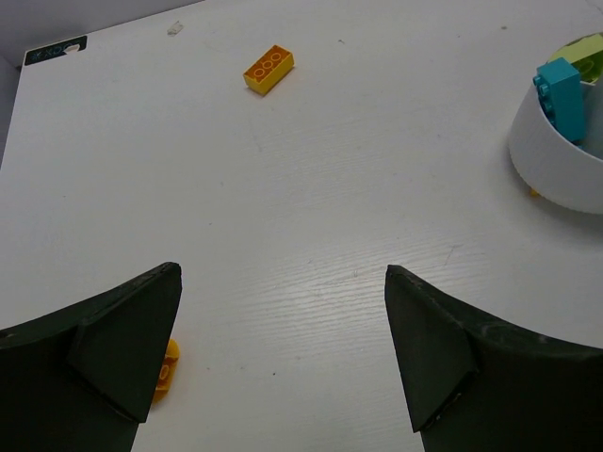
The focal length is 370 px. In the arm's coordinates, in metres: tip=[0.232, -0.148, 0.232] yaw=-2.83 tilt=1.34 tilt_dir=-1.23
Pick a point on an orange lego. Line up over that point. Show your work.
Orange lego: at (275, 65)
Going straight down, the gripper lands at: (319, 349)
Error right in the image ≈ -0.046 m
Error up in the image ≈ 0.357 m
Image right, in the arm's axes = (cos(yaw), sin(yaw)) = (cos(-2.83), sin(-2.83)) = (-0.952, -0.307)
Image up, in the arm's axes = (-sin(yaw), cos(yaw)) = (0.307, -0.952)
Move = error right × image right + error up × image up = -0.046 × (-0.952, -0.307) + 0.357 × (0.307, -0.952) = (0.153, -0.326) m
New position = tip + move = (0.232, -0.148) + (0.153, -0.326) = (0.385, -0.474) m
Length of the move = √(0.153² + (-0.326)²) = 0.360 m
Lined up before the move (within 0.02 m)? 0.360 ≥ 0.02, so no
